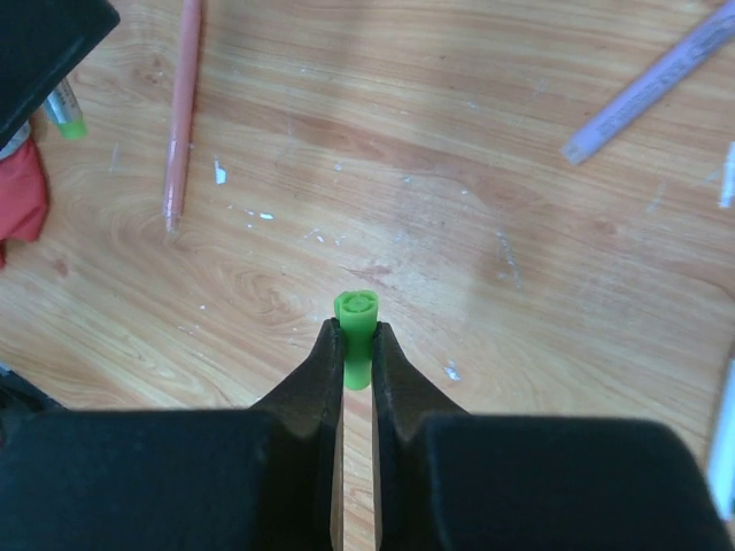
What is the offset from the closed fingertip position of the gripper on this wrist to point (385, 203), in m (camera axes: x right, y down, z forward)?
(0.017, -0.055, 0.083)

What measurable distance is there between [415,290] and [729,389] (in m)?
0.137

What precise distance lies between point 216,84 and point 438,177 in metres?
0.148

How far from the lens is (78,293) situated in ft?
1.112

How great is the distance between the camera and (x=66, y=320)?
1.147 feet

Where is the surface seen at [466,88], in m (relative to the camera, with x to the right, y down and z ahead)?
(0.048, -0.086, 0.208)

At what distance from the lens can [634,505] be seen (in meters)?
0.030

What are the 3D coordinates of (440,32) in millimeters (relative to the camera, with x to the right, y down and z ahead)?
(36, -114, 210)

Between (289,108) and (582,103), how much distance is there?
0.148 m

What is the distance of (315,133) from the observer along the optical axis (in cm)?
24.3

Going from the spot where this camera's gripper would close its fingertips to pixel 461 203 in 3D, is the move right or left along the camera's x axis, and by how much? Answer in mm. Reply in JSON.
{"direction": "right", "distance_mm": 53}

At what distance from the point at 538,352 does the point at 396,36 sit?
0.168 m

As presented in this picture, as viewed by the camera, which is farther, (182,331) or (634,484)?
(182,331)

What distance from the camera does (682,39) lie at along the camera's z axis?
170 millimetres

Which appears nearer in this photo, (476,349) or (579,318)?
(579,318)

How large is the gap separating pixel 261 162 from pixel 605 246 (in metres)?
0.185

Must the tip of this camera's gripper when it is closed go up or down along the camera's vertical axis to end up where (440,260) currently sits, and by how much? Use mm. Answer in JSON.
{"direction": "up", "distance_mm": 26}

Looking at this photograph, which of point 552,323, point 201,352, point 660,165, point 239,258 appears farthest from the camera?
point 201,352

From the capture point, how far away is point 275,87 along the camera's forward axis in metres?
0.249

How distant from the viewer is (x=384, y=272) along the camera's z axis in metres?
0.237

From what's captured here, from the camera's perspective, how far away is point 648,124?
182 mm

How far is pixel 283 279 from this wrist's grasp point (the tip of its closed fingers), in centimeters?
12.2

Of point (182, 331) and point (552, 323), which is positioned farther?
point (182, 331)

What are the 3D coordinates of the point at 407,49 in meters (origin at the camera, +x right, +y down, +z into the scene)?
(0.021, -0.109, 0.217)

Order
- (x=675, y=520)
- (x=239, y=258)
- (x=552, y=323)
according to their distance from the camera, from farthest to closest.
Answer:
(x=239, y=258)
(x=552, y=323)
(x=675, y=520)

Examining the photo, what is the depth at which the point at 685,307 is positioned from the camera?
0.605 feet
